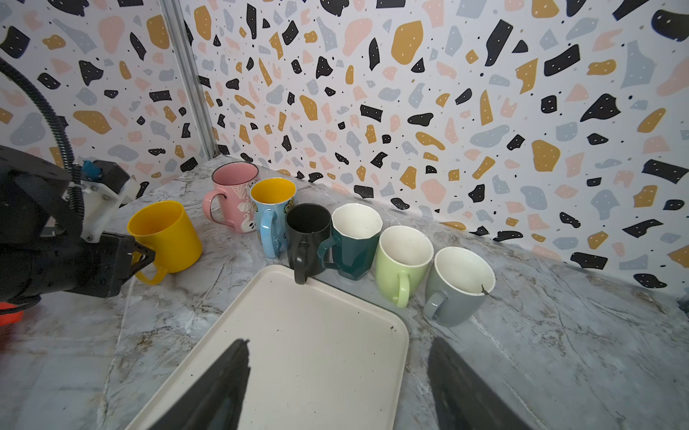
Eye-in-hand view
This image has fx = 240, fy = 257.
Fingertips: closer than 700 mm to the yellow mug?
Yes.
